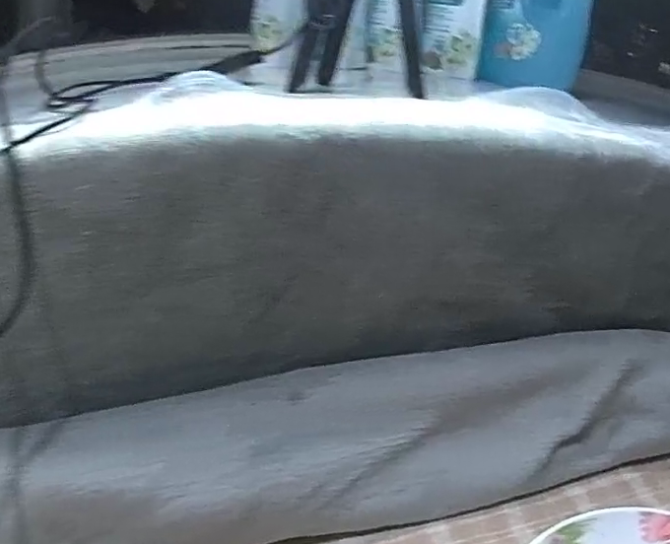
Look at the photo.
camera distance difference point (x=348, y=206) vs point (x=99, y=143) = 3.9 centimetres.
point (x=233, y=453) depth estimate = 27.6 centimetres.
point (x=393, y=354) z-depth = 33.3 centimetres.
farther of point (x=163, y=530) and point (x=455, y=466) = Point (x=455, y=466).
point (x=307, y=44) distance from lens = 41.1 centimetres.
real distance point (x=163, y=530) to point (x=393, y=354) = 15.5 centimetres.
